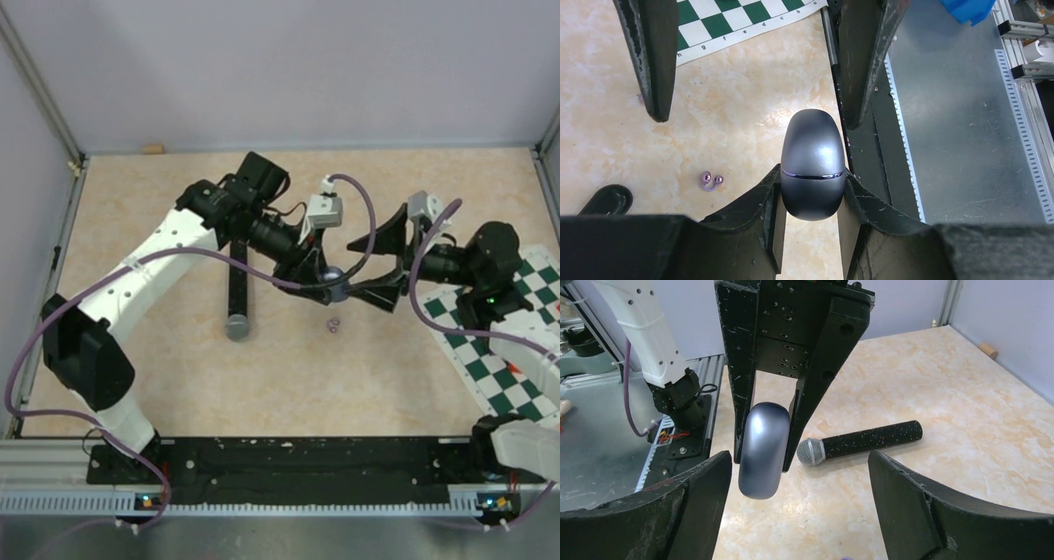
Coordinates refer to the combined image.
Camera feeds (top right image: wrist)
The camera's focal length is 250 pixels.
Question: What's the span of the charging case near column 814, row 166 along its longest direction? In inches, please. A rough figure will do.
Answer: 2 in

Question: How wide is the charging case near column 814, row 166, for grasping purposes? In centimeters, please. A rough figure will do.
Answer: 3 cm

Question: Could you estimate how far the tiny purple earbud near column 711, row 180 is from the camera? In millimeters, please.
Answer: 351 mm

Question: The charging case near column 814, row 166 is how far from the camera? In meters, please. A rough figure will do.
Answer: 0.10 m

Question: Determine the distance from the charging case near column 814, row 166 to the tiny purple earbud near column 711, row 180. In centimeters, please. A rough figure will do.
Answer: 29 cm

